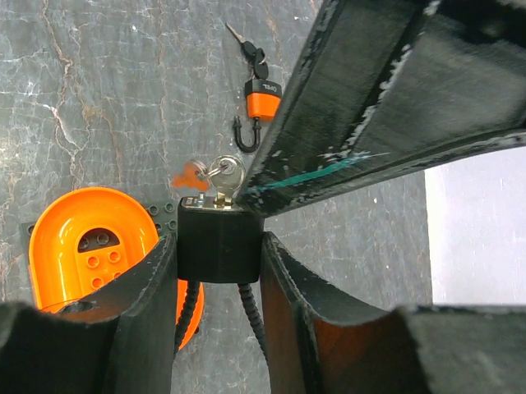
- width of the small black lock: 32 millimetres.
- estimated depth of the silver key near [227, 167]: 148 millimetres.
